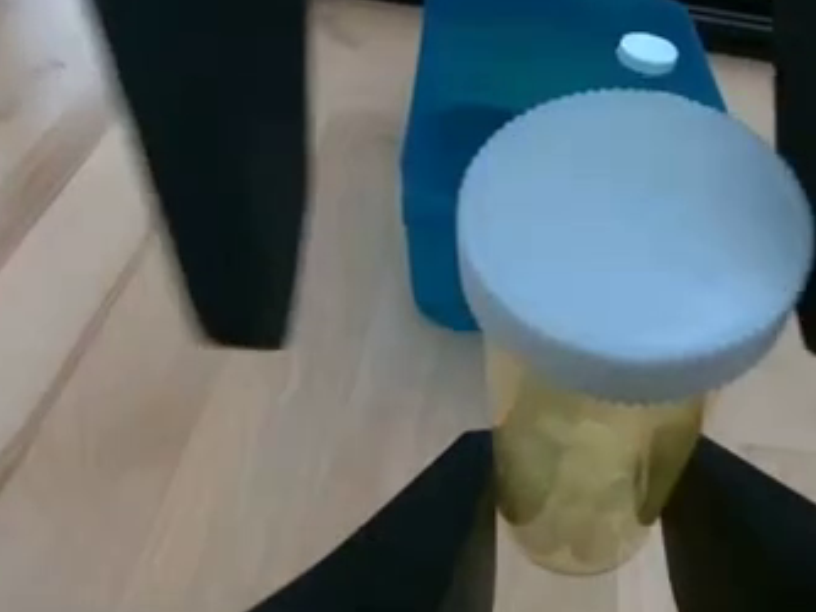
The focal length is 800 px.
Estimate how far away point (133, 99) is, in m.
0.055
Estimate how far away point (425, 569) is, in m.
0.067
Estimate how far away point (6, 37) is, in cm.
41.0
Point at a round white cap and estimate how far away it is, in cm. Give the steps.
Position in the image: (635, 219)
Edge pixels: (459, 246), (812, 246)
Span in the image = 812 - 459 = 353 px
Real span ≈ 2.5 cm
Depth = focal length × real span / span in the image = 800 × 2.5 / 353 = 5.7 cm
